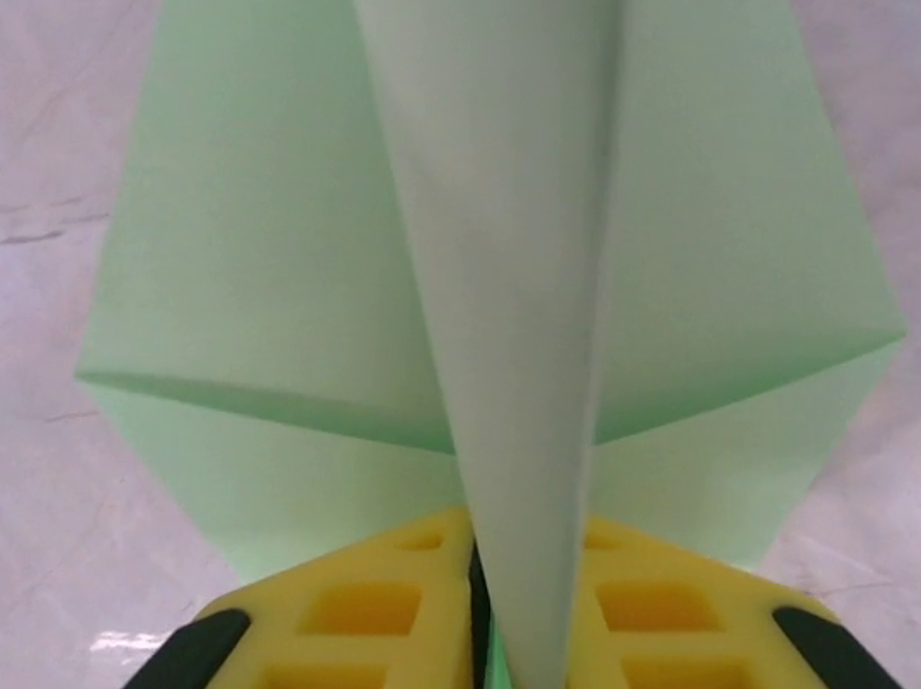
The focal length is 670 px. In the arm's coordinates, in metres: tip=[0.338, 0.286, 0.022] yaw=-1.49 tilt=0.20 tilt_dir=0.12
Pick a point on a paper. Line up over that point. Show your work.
Paper: pixel (375, 208)
Going straight down, the gripper lands at: (508, 501)
Offset right in the picture ≈ -0.017 m
Offset up in the picture ≈ 0.046 m
Picture right, in the arm's axes = (cos(yaw), sin(yaw)) = (cos(-1.49), sin(-1.49)) = (0.081, -0.997)
Picture up, in the arm's axes = (-sin(yaw), cos(yaw)) = (0.997, 0.081)
Move = offset right × picture right + offset up × picture up = -0.017 × (0.081, -0.997) + 0.046 × (0.997, 0.081) = (0.044, 0.021) m
Goal = tip + move = (0.338, 0.286) + (0.044, 0.021) = (0.382, 0.307) m
Distance to move = √(0.044² + 0.021²) = 0.049 m
Already lined up (within 0.02 m)? 0.049 ≥ 0.02, so no
